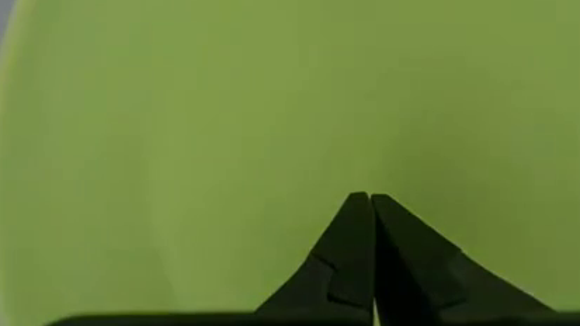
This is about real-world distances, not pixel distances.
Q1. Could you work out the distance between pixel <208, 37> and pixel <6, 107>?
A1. 2.6 in

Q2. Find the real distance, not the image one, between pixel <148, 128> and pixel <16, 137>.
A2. Somewhere around 1.5 in.

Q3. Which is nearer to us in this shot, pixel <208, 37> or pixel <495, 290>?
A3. Pixel <495, 290> is closer to the camera.

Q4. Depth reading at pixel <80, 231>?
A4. Estimated at 5.7 in.

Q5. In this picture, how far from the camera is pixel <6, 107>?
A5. 5.6 in or so.

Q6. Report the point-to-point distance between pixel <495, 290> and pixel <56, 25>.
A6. Best guess: 5.5 in.

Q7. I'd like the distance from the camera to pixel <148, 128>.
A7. It's 5.6 in away.

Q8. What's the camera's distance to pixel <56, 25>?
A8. That's 5.5 in.

